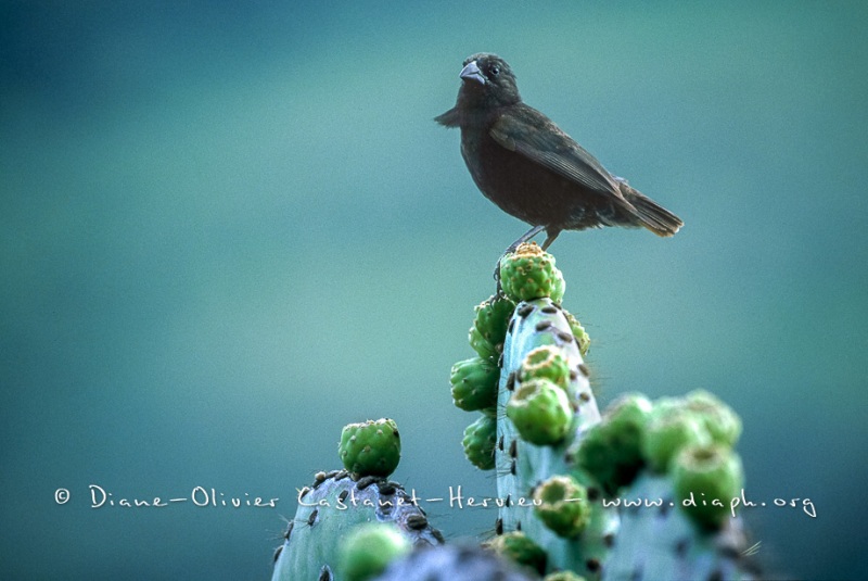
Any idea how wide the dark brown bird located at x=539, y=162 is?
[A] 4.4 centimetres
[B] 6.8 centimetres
A
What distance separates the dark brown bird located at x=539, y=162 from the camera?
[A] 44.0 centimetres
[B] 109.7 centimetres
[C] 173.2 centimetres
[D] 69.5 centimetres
D
